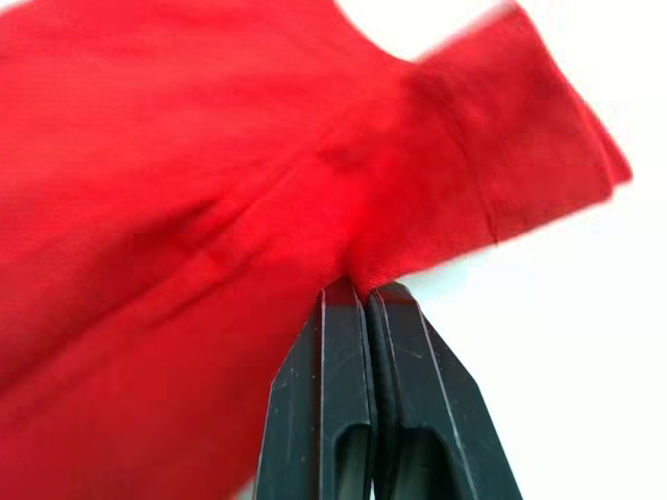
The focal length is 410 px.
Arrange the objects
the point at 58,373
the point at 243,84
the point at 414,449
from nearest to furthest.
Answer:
1. the point at 414,449
2. the point at 58,373
3. the point at 243,84

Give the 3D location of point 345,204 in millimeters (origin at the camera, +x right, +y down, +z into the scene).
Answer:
(3, -10, 100)

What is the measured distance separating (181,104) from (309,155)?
0.145 ft

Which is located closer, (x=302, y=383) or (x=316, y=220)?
(x=302, y=383)

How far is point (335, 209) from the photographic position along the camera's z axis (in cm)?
10.0

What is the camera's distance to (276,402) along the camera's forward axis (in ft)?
0.193

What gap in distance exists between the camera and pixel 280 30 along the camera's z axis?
0.130 m

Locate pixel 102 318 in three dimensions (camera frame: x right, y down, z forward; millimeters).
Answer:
(-54, 17, 95)

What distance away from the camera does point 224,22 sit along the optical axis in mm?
132

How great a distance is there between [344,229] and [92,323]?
0.063m

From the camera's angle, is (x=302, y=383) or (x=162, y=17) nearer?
(x=302, y=383)

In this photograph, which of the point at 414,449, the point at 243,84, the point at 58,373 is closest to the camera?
the point at 414,449

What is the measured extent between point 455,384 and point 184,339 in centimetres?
6.2

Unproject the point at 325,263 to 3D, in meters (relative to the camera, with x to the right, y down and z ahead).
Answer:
(-0.002, 0.004, 0.095)

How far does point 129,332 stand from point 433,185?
78 mm

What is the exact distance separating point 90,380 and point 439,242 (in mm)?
85

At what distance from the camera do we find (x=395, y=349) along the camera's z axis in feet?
0.215

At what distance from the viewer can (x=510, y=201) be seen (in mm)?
87

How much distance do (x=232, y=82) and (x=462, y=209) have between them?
7.9 centimetres

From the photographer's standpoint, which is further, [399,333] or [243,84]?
[243,84]

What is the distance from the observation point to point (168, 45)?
0.431 ft

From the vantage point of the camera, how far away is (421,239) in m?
0.089

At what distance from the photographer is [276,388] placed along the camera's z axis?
0.200 ft
